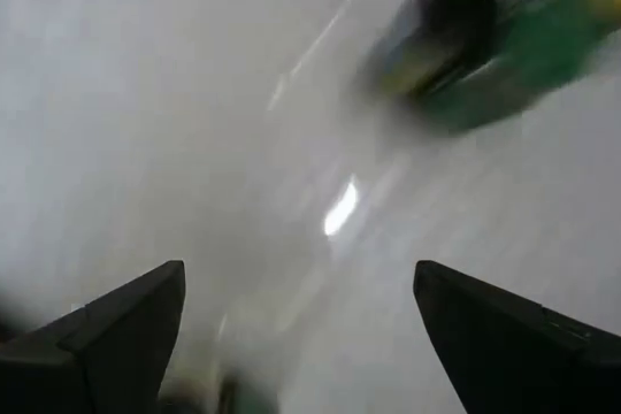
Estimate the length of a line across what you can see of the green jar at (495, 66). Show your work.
Physical span ≈ 13.2 cm
Endpoints: (373, 66), (585, 66)
Apparent span = 585 - 373 = 212 px
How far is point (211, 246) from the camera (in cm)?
27.2
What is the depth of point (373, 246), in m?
0.275
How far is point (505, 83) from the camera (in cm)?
18.7
